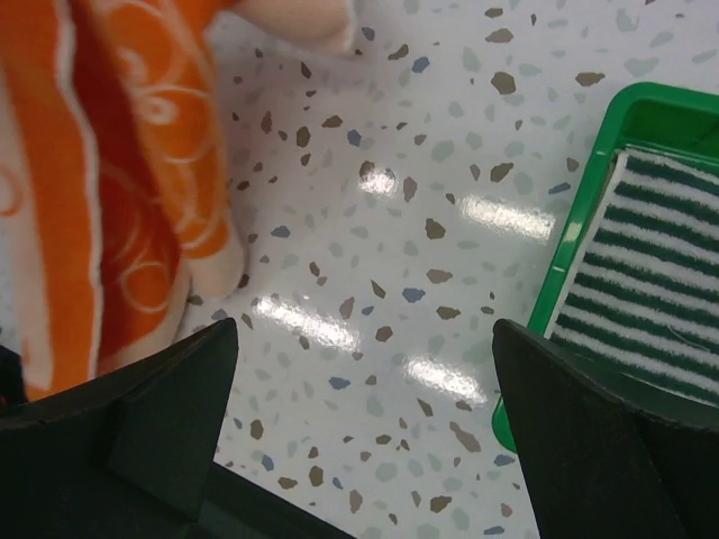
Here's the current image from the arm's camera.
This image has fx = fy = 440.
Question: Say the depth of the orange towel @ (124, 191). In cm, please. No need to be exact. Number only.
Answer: 33

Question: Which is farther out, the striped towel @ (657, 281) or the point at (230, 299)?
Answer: point at (230, 299)

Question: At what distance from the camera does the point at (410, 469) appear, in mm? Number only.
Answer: 371

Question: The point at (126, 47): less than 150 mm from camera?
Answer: No

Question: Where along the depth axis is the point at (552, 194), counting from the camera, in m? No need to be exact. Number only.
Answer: 0.34

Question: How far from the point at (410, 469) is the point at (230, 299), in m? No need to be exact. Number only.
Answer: 0.22

